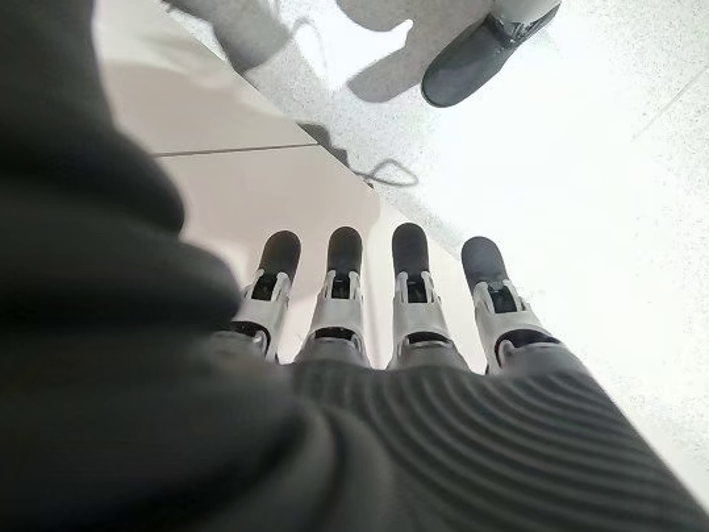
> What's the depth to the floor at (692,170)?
44.0 cm
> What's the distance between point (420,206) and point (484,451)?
47.4 cm
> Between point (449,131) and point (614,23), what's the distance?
20.1 cm
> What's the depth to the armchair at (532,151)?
Not found
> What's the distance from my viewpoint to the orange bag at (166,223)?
Orange bag not found
